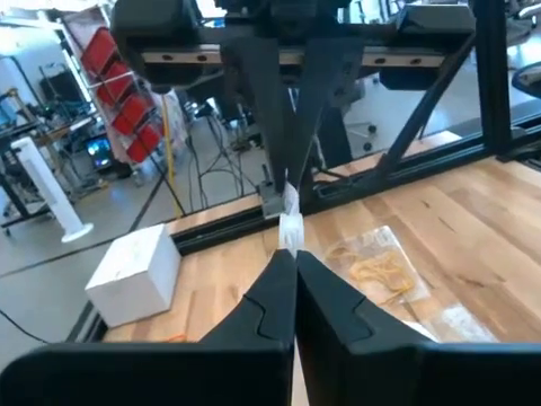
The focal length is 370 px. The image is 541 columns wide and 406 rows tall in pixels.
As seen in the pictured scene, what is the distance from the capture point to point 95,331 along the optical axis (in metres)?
0.54

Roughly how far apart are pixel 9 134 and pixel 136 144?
3.700 ft

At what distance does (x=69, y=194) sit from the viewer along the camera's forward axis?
384.5 centimetres

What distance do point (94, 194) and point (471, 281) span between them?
4431 mm

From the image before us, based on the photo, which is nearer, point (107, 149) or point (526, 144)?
point (526, 144)

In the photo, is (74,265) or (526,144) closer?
(526,144)

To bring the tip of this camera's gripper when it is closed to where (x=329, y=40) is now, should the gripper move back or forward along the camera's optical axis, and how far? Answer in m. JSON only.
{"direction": "forward", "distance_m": 0.073}

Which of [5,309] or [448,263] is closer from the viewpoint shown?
[448,263]

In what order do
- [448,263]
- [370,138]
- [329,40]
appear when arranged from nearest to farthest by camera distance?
[329,40], [448,263], [370,138]

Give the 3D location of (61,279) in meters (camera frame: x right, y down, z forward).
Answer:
(-1.455, 0.529, 2.485)

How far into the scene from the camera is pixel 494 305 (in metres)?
0.39

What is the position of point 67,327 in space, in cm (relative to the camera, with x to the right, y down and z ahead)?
(-109.9, 67.2, 192.4)

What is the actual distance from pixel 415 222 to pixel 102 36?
11.804ft

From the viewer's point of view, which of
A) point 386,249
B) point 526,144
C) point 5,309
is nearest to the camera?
point 386,249

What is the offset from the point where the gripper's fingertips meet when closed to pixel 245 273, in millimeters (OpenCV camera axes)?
(-48, 92, 471)

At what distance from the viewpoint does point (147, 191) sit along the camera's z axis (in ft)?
12.04

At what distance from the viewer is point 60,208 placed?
10.015 ft

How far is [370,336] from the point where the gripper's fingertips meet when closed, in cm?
5.1

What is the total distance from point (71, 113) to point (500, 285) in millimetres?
4596

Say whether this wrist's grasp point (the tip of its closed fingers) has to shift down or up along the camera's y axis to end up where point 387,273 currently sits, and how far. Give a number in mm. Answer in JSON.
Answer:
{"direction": "down", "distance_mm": 72}

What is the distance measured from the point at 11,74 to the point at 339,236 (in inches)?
194.09

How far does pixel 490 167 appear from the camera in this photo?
634 millimetres

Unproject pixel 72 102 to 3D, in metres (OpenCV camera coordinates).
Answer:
(-2.292, -1.168, 4.158)

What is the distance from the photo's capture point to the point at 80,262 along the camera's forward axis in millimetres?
2637

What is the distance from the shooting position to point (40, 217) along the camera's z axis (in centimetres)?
401.2

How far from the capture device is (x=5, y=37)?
396.7 centimetres

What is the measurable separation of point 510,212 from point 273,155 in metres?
0.47
